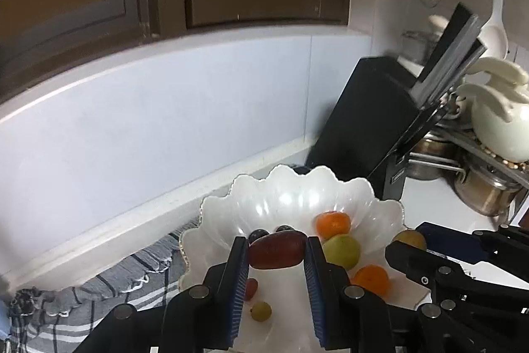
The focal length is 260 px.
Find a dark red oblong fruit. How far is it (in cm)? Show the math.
Location: (277, 250)
Edges: (275, 232), (279, 268)
Apparent size = sqrt((279 - 275)^2 + (268 - 232)^2) = 36 px
Physical size ≈ 1.8 cm
Distance from the camera = focal length * physical size / apparent size = 260 * 1.8 / 36 = 13.0 cm
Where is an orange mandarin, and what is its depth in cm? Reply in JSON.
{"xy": [333, 223], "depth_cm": 32.7}
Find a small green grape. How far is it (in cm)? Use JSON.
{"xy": [261, 311], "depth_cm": 25.1}
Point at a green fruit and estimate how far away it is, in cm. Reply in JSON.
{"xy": [344, 250], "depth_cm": 29.0}
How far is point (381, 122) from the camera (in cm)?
30.7
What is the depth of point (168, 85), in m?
0.265
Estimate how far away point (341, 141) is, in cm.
37.7
